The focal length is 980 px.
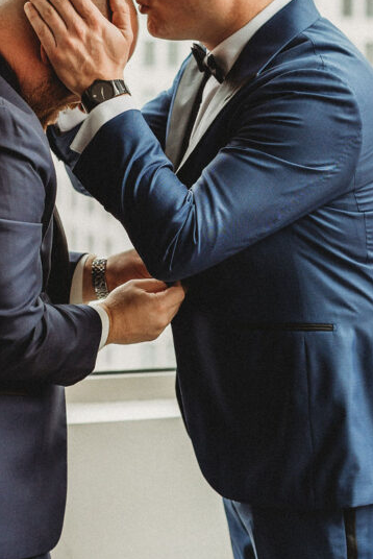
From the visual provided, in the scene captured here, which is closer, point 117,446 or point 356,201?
point 356,201

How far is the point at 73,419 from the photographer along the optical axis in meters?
2.06

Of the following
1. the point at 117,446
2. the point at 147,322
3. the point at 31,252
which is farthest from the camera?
the point at 117,446

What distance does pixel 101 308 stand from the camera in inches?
57.8

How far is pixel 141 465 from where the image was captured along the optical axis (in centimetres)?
208

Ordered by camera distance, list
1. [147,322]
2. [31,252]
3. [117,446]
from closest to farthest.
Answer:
[31,252]
[147,322]
[117,446]

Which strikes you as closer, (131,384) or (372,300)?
(372,300)

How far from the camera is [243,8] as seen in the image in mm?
1568

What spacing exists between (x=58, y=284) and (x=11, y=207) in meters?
0.48

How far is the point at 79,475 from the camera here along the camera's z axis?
2.05 metres

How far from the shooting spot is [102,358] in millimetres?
2199

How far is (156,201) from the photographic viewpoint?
139cm

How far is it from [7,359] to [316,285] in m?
0.50

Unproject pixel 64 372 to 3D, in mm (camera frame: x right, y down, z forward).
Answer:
(-170, 129, 1364)

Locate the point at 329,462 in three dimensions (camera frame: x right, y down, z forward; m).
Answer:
(0.22, 0.28, 1.52)

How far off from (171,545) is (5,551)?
2.67 feet

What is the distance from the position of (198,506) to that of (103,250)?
0.59m

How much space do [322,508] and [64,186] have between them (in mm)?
955

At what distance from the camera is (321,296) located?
1.51 meters

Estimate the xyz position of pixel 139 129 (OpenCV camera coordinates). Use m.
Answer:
(-0.07, -0.22, 1.40)

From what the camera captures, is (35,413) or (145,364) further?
(145,364)

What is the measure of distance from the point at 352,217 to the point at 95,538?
957mm

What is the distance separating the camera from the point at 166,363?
2.24m
